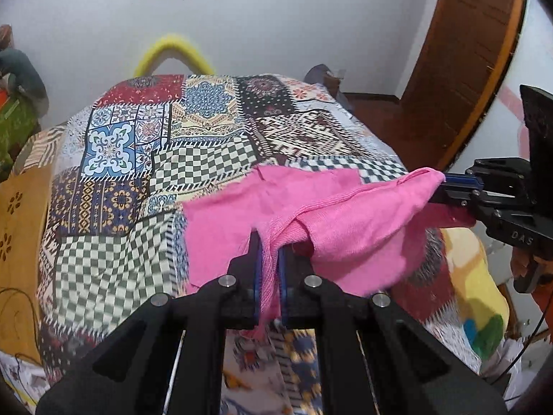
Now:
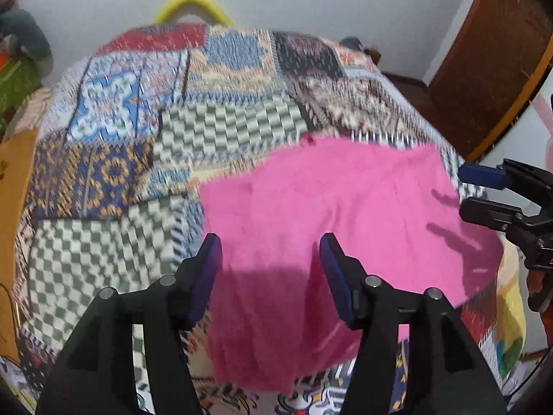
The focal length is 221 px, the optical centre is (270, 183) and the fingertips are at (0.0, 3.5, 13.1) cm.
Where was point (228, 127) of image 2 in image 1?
[201, 163]
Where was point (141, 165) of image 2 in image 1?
[141, 194]
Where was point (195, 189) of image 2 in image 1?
[180, 206]
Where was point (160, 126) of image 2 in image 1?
[153, 165]
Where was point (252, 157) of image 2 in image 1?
[217, 183]
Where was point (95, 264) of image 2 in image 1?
[109, 267]
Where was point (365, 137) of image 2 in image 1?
[298, 162]
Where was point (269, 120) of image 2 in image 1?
[230, 156]
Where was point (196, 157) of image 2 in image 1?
[180, 186]
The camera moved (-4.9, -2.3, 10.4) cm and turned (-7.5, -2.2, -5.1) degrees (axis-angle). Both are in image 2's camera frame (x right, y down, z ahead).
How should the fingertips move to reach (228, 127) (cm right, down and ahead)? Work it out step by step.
In image 1: (201, 163)
Lens distortion: too large to triangulate
Estimated depth: about 28.9 cm
Right of the camera: about -5.8 cm
Down from the camera: about -7.6 cm
Offset = (right, down, depth) - fingertips = (-5.8, -7.6, 28.9) - (0.0, 3.5, 13.1) = (-5.8, -11.1, 15.8) cm
Would closing now pinch that exact spot? no
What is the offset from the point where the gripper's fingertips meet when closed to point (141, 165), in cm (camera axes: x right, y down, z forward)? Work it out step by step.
In image 1: (141, 194)
Lens distortion: too large to triangulate
Estimated depth: about 25.7 cm
Right of the camera: about -17.2 cm
Down from the camera: about -2.4 cm
Offset = (right, down, depth) - fingertips = (-17.2, -2.4, 25.7) - (0.0, 3.5, 13.1) = (-17.2, -5.9, 12.6) cm
Would closing now pinch that exact spot? no
